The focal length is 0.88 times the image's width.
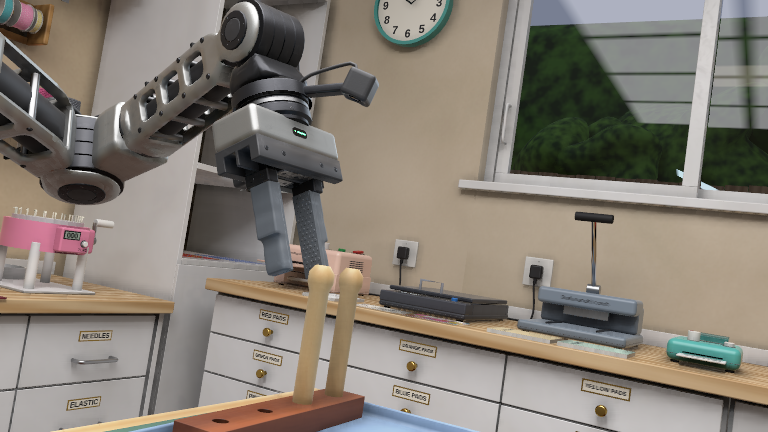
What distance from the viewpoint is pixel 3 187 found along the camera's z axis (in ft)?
6.545

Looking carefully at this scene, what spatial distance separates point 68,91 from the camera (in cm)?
214.5

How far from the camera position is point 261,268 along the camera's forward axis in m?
2.271

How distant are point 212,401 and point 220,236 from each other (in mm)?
830

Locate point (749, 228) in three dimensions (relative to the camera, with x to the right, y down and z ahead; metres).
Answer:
(0.936, 0.032, 1.744)

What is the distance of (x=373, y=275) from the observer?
2259 mm

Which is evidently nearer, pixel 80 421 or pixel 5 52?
pixel 5 52

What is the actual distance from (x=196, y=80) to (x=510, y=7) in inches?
68.66

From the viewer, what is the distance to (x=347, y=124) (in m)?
2.384

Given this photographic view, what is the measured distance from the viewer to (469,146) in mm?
2149

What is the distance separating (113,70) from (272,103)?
71.92 inches

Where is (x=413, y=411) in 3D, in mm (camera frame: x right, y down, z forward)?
(68, 449, 1565)

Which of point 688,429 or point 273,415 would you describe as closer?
point 273,415

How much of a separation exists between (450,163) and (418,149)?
0.418 ft

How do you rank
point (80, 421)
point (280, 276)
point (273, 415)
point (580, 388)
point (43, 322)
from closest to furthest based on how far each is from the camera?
point (273, 415) < point (580, 388) < point (43, 322) < point (80, 421) < point (280, 276)

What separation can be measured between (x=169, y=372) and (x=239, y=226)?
70.1 cm

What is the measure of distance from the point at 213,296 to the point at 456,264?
752 mm

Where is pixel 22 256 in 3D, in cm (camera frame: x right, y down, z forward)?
(-109.7, 12.3, 206.7)

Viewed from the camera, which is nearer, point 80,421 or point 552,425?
point 552,425

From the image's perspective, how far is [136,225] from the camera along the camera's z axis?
2.041 meters

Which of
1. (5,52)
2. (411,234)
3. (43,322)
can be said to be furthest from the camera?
(411,234)

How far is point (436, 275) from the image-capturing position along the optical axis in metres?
2.149

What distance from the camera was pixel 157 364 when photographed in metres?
1.929
